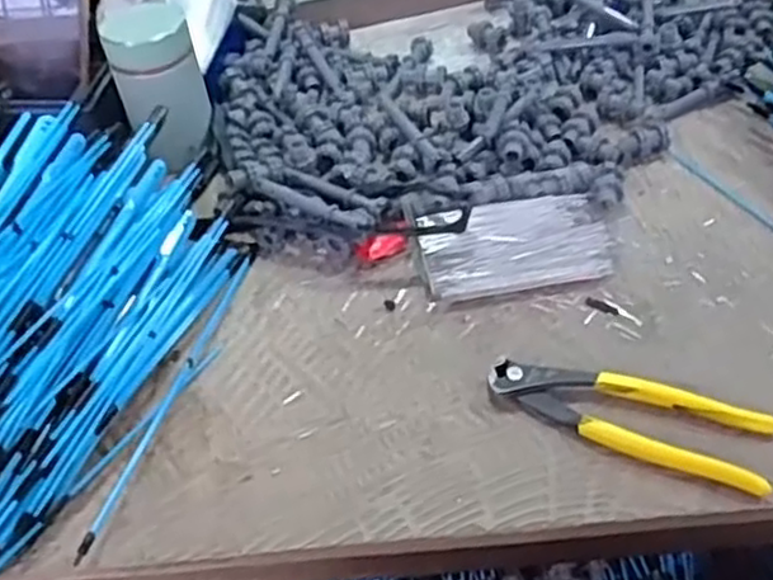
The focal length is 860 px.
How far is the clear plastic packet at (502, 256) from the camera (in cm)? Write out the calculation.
Edges: (419, 264), (611, 233)
Real size ≈ 13.9 cm
Size in pixels = √((611 − 419)² + (264 − 233)²) = 194 px
Depth = focal length × real size ÷ size in pixels = 860 × 13.9 ÷ 194 = 61.6 cm
